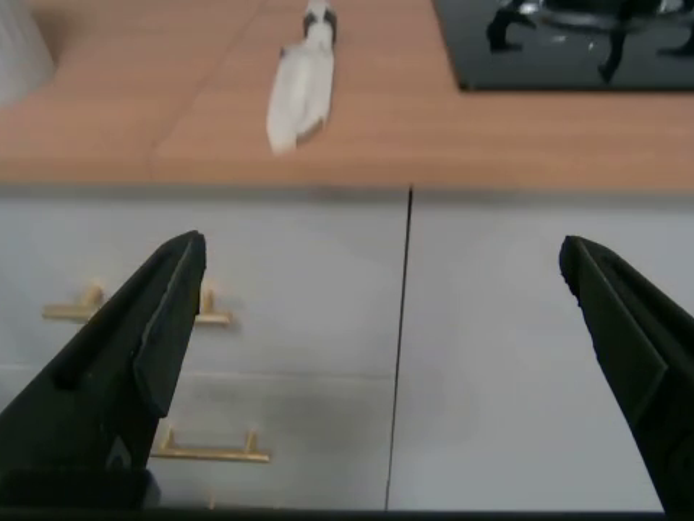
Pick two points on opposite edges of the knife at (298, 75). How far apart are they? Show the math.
Real size ≈ 4.0 cm
Edge pixels: (276, 72), (332, 81)
Apparent size = √((332 − 276)² + (81 − 72)²) = 57 px
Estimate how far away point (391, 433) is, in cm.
56.9
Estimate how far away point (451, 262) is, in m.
0.34
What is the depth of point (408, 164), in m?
0.26
